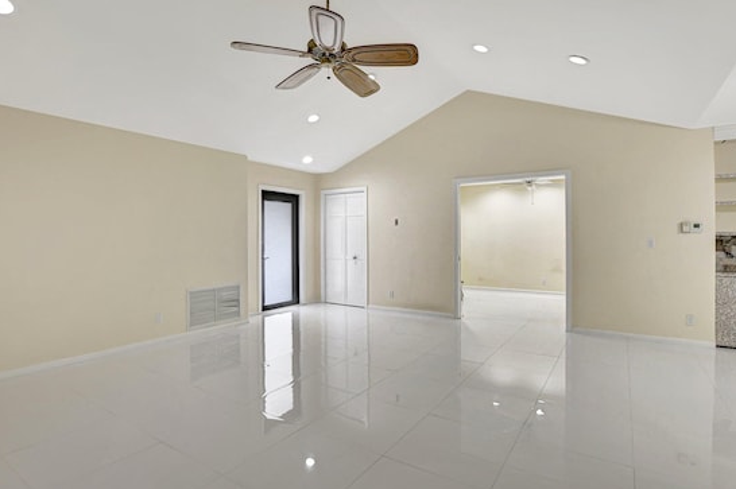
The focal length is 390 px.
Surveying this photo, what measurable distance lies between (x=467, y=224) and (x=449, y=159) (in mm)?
3274

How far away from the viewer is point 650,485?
201 cm

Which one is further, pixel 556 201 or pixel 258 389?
pixel 556 201

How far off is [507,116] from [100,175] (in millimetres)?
5283

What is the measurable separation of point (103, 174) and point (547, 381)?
5.12 meters

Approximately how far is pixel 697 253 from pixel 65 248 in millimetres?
7049

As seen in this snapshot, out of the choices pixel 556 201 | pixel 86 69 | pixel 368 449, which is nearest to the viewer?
pixel 368 449

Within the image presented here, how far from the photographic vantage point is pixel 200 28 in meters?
3.43

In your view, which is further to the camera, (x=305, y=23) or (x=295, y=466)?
(x=305, y=23)

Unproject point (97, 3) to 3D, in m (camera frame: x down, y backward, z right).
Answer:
(-1.80, -2.95, -2.01)

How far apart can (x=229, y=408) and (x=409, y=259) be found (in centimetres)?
406

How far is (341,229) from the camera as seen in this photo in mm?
7436

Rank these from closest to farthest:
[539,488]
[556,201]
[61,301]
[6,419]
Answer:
[539,488]
[6,419]
[61,301]
[556,201]

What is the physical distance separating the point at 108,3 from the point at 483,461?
13.5 ft

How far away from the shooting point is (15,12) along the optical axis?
9.58 feet

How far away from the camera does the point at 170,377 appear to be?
3.81 m

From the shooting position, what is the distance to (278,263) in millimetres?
7188

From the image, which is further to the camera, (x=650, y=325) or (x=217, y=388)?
(x=650, y=325)

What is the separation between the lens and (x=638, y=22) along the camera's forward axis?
8.27ft

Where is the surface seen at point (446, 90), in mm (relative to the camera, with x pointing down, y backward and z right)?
(-2330, -5764, 1204)

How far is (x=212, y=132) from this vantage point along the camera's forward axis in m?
5.18

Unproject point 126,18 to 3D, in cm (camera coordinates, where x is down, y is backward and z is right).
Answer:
(-180, -312, -191)

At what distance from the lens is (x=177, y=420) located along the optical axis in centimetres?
289
